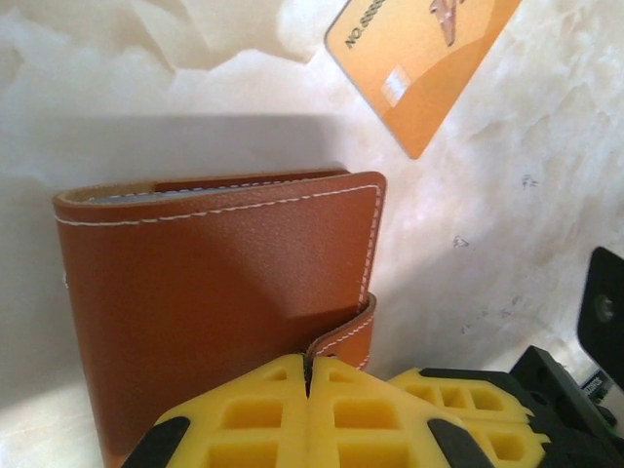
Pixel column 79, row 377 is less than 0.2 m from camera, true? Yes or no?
yes

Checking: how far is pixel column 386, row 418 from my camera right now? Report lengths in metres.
Depth: 0.070 m.

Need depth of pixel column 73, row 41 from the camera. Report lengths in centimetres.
I'd estimate 7.1 cm.

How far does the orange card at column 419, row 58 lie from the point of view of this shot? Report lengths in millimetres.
Maybe 119 mm.

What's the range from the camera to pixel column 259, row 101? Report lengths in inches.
Maybe 3.7 in.

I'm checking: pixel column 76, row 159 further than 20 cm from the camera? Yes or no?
no

